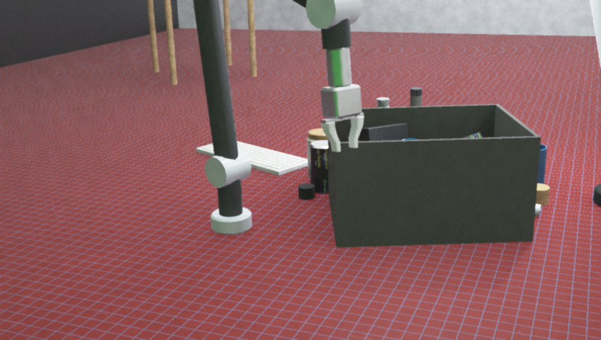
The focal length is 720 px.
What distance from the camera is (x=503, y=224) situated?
56.79 inches

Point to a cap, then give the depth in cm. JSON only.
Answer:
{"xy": [306, 191], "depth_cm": 171.9}

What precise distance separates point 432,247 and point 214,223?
0.463 m

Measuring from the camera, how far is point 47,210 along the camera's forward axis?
67.30 inches

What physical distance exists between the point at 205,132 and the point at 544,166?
112.0 cm

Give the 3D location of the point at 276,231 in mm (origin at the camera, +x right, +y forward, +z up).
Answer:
(-53, 1541, -134)

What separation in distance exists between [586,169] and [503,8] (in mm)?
2858

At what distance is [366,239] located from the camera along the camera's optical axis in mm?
1448

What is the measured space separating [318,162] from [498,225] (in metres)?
0.480

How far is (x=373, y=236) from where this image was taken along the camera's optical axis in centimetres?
144.7

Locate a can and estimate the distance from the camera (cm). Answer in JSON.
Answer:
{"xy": [319, 166], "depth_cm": 173.9}

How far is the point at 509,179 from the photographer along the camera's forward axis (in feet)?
4.637

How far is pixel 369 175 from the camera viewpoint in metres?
1.407

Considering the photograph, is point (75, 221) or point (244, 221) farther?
point (75, 221)

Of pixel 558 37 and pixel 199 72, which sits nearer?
pixel 199 72

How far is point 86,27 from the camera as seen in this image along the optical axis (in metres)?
4.437

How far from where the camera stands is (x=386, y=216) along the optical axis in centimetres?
143.4

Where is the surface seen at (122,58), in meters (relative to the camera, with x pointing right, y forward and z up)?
(-1.001, 4.018, 0.627)

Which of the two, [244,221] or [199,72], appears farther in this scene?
[199,72]
